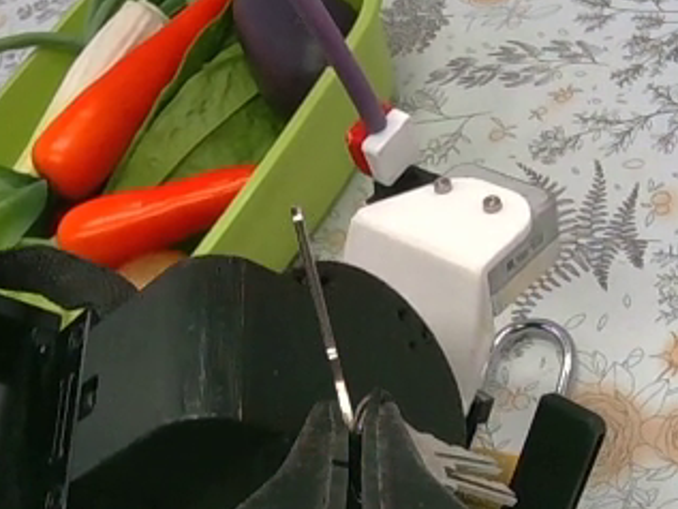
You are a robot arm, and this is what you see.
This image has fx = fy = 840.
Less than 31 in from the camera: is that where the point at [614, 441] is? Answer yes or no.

yes

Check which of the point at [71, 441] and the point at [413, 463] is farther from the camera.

The point at [71, 441] lies farther out.

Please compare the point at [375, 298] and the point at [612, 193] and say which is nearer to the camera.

It looks like the point at [375, 298] is nearer.

